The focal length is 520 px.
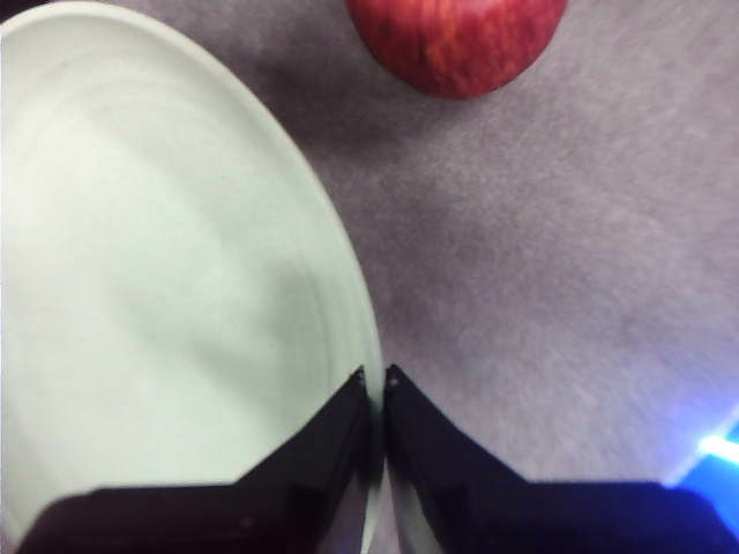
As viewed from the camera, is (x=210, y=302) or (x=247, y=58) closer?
(x=210, y=302)

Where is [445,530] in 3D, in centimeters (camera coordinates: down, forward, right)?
(3.2, 6.7, 0.9)

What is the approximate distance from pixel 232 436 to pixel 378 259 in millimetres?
81

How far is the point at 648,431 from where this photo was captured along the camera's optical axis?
7.08 inches

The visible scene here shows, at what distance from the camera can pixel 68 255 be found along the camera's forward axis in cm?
17.7

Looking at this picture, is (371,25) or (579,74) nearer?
(371,25)

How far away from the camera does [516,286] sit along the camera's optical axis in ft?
0.631

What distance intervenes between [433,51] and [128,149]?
9.7 centimetres

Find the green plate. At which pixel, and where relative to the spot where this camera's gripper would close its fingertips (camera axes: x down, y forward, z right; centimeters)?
(151, 290), offset (-2.3, 4.0, -7.4)

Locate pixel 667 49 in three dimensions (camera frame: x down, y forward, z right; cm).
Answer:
(-8.3, 19.1, 10.5)

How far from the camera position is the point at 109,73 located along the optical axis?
145 mm

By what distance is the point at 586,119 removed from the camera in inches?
7.65

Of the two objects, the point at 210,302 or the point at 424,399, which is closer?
the point at 424,399

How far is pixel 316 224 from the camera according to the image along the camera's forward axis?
0.459 feet

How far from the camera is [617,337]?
18.5 centimetres

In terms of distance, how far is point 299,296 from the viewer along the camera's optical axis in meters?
0.152

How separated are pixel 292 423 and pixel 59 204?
0.104 metres

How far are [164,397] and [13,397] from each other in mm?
61

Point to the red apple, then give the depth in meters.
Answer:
(456, 39), 0.156 meters
